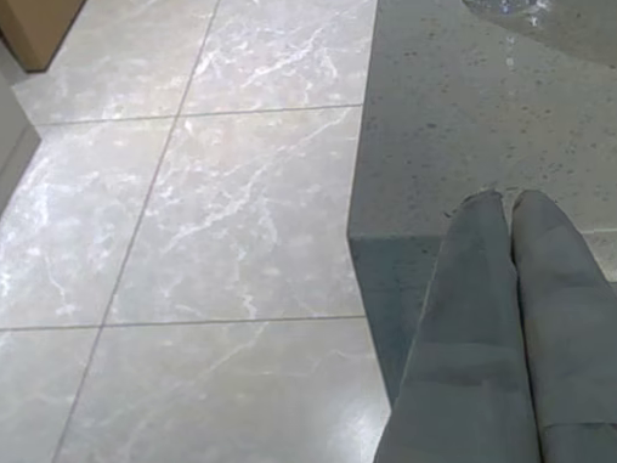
> distance from camera to pixel [402, 317]? Report lengths in m.
Approximately 0.42 m.
> Distance, pixel [154, 388] to pixel [252, 215]? Report lengths in m.
I'd say 0.42 m.
> Along the viewing direction, how far away is pixel [154, 388]? Report lengths in m.
Its depth is about 1.40 m.
> What's the camera depth reading for pixel [235, 165]? Report lengths in m.
The camera is 1.77 m from pixel [235, 165].
> I wonder if pixel [420, 195] is further away from the camera than pixel [188, 222]. (Y/N)
N
> What is the depth value of pixel [252, 215]? Report lengths in m.
The depth is 1.65 m.
> Based on this photo, what's the distance between pixel [270, 226] and pixel [402, 317]? Report lengths in m.
It's about 1.21 m.
